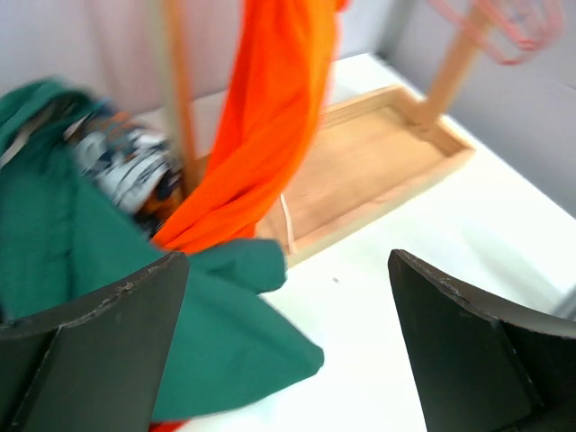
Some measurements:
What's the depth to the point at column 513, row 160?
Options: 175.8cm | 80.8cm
80.8cm
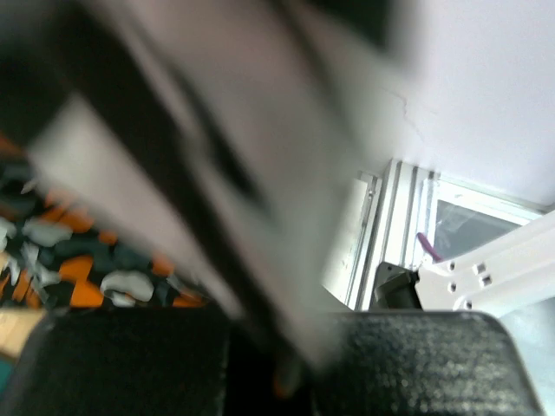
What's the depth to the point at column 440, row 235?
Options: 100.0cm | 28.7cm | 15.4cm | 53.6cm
53.6cm
